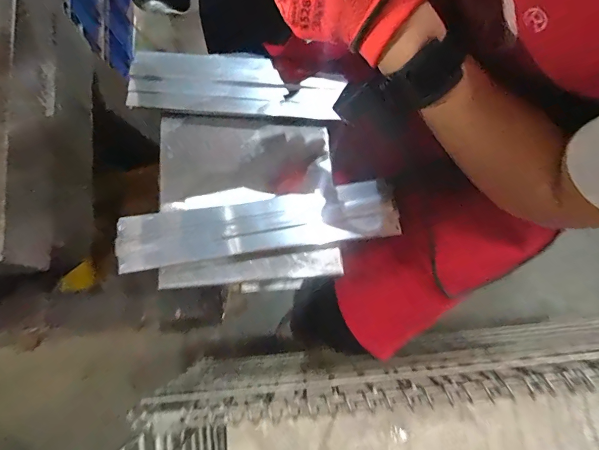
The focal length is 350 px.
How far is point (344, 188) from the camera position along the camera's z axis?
428mm

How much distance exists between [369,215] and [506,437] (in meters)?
0.633

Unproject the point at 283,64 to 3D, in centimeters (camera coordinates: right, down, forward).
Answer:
(-2.2, -21.5, 46.9)

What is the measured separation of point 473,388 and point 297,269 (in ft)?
0.890

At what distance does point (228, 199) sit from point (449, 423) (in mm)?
724

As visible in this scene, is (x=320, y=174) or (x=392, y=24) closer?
(x=392, y=24)

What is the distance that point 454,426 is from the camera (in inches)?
30.40

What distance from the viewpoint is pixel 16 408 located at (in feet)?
2.762

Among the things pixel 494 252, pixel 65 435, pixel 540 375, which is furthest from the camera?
pixel 65 435

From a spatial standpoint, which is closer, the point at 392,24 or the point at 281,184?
the point at 392,24

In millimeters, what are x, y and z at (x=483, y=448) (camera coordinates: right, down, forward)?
(363, 442, 696)

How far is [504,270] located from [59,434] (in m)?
1.012

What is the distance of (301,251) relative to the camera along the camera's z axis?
42.6 cm

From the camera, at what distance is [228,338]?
0.867 m

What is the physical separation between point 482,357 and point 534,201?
342 mm

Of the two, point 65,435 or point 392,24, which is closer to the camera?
point 392,24

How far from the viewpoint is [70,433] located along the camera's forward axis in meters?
0.827

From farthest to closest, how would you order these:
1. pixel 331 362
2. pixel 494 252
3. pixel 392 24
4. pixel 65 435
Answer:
pixel 65 435 > pixel 331 362 > pixel 494 252 > pixel 392 24

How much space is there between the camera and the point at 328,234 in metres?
0.419

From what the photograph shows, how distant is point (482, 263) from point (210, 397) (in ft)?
1.302

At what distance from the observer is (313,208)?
42.4 centimetres

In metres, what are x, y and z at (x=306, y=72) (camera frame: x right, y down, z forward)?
(0.009, -0.202, 0.464)

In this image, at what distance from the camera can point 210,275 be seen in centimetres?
42.3
